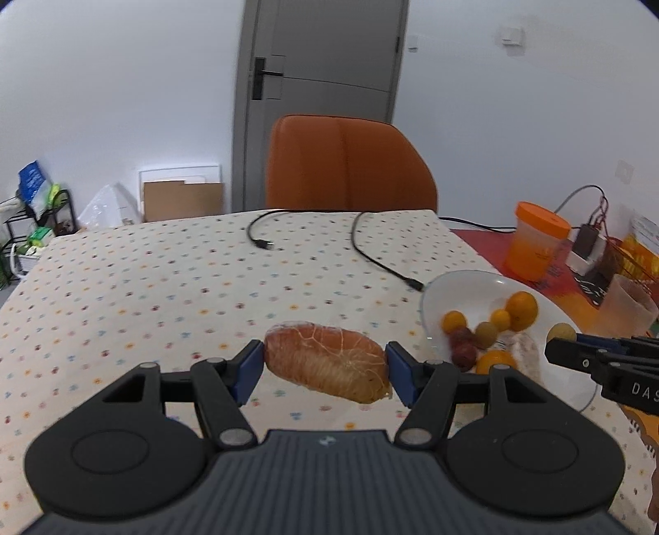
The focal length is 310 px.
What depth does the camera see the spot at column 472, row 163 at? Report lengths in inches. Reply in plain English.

In this image, the depth of the spot at column 472, row 163 is roughly 42.8 inches.

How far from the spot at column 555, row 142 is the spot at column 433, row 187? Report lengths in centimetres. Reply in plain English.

Taking depth into account, the spot at column 433, row 187 and the spot at column 555, row 142 are 47.2 centimetres apart.

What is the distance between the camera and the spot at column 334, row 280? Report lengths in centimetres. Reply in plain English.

The spot at column 334, row 280 has a depth from the camera of 35.3 centimetres.

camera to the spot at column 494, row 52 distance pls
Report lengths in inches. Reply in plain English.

The spot at column 494, row 52 is at a depth of 31.8 inches.

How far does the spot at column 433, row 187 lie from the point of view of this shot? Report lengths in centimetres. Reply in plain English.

The spot at column 433, row 187 lies at roughly 74.5 centimetres from the camera.

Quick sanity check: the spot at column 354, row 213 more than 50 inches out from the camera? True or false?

False

